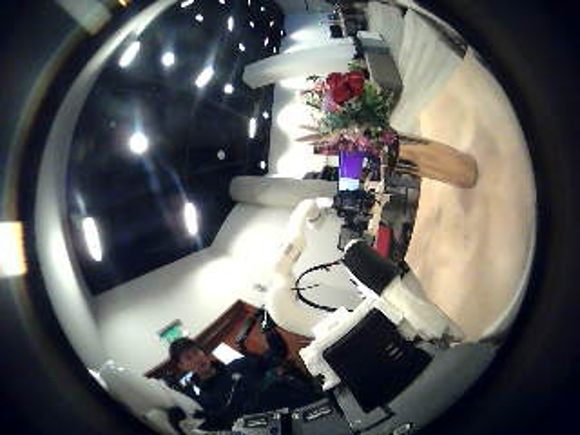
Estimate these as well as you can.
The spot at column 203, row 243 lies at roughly 2.94 m from the camera.
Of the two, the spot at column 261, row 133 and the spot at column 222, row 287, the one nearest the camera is the spot at column 222, row 287.
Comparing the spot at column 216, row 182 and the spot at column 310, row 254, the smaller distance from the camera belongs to the spot at column 310, row 254.
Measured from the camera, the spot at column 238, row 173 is 3.63 m away.
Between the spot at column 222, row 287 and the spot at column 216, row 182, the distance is 2.32 m.
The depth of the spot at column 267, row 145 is 4.06 m.
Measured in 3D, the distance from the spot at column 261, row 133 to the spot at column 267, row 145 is 0.47 m.
